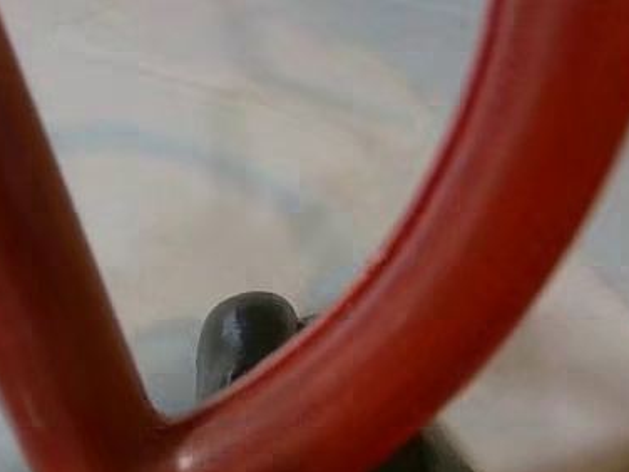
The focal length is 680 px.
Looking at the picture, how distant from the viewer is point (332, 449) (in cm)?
5.7

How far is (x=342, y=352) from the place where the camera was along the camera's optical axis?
5.9cm

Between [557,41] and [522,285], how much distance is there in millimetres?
18

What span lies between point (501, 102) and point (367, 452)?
1.19 inches

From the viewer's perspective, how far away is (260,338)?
0.080 meters

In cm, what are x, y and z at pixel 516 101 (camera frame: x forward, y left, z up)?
(5.4, -1.5, 1.0)

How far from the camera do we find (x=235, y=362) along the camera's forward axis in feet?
0.248

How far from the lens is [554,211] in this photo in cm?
5.4

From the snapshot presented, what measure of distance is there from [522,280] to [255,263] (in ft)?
0.243

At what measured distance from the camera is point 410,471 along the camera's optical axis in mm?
60

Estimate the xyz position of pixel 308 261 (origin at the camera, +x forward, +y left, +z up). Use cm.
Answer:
(12.7, 0.1, -0.5)

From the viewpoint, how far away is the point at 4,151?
5.9cm

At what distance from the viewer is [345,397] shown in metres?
0.057

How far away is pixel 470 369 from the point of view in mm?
56

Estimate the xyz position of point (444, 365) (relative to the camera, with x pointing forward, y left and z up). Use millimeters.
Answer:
(56, -11, -11)
